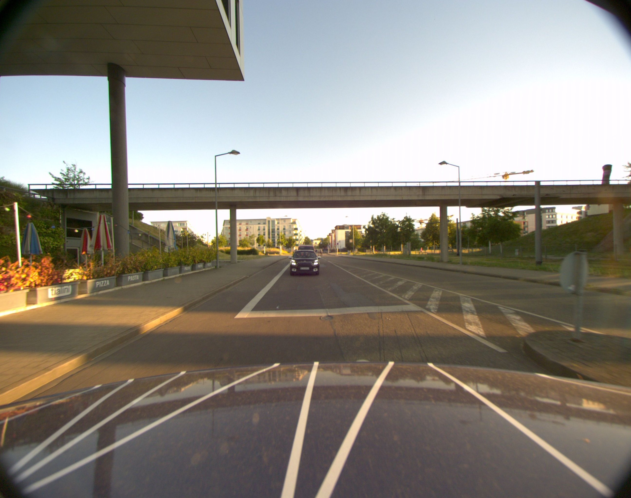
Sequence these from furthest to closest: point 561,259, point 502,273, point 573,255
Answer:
point 573,255, point 561,259, point 502,273

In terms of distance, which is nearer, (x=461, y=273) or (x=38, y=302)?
(x=38, y=302)

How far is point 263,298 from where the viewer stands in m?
7.46

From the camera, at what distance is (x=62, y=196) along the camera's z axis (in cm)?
1871

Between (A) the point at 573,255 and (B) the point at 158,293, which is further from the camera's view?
(A) the point at 573,255

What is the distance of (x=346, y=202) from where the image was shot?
20217mm

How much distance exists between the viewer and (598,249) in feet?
92.8

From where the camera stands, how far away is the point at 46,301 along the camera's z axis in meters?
5.73

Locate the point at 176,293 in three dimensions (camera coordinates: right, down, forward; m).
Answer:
(-5.05, 1.50, 7.97)

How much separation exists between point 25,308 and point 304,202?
16.6 meters

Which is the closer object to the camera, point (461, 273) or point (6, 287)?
point (6, 287)

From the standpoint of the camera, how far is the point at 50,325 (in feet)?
15.6

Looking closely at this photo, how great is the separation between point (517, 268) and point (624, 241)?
95.2ft

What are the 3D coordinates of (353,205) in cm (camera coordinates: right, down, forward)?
(364, -450, 2191)

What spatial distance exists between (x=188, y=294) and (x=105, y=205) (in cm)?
1873

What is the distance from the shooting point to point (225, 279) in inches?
450

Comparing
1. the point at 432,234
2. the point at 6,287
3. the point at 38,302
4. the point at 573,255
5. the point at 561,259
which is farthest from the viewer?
the point at 432,234

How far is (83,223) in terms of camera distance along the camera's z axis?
68.8ft

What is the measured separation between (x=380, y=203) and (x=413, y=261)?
836 cm

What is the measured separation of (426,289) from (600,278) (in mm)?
8901

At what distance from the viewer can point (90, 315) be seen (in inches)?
215

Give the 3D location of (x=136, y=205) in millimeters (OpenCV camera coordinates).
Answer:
(-15823, -4064, 19419)

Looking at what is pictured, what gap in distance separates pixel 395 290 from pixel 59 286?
10402 mm
